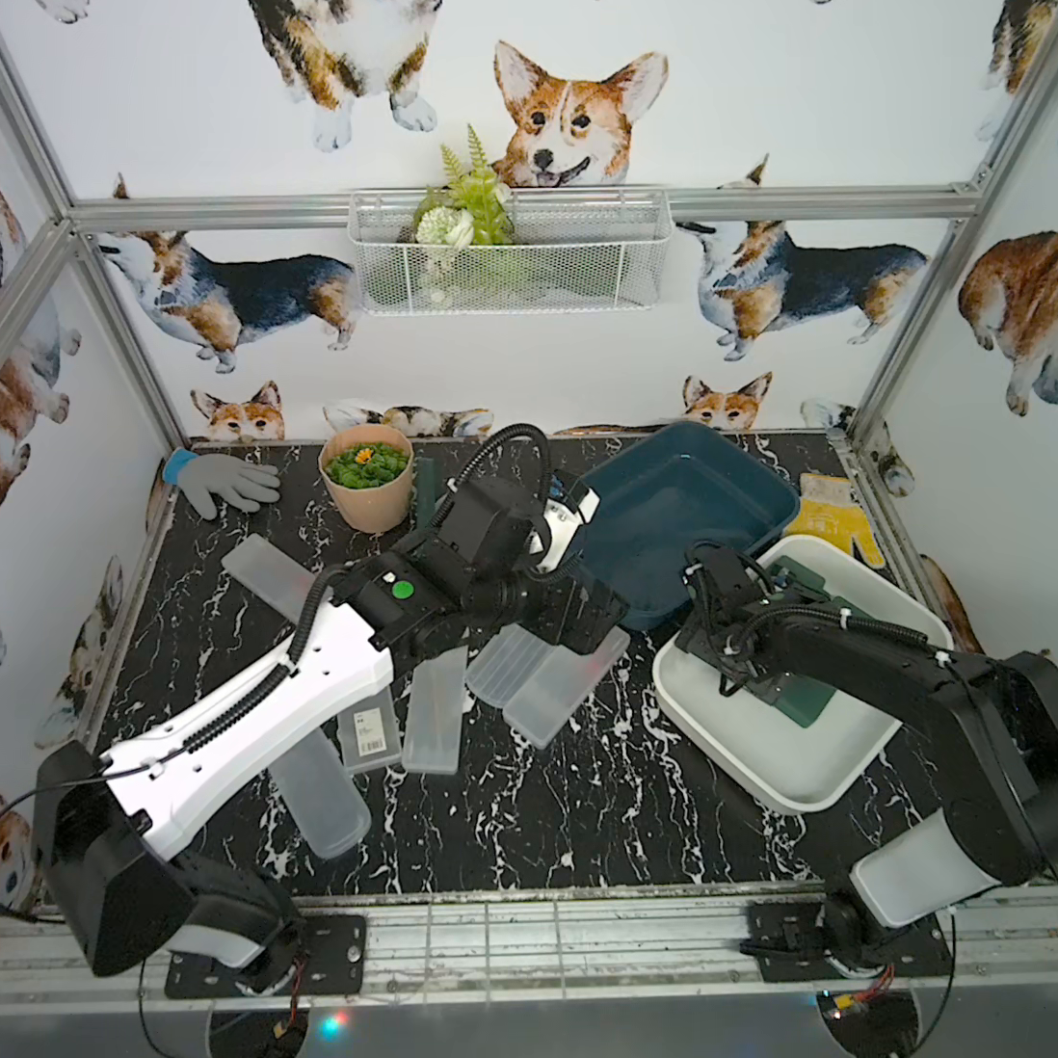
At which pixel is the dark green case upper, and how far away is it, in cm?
(430, 457), 122.1 cm
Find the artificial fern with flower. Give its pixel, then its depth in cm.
(461, 228), 83.2 cm
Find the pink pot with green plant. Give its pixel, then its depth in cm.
(368, 469), 103.3 cm
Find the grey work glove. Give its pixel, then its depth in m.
(208, 478), 1.186 m
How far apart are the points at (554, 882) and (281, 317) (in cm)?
85.9
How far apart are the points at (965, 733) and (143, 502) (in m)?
1.15
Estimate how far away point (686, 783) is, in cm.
86.8
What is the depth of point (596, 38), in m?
0.80
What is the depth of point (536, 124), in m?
0.90
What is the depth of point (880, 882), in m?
0.63
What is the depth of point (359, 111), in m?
0.87
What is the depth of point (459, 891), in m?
0.80
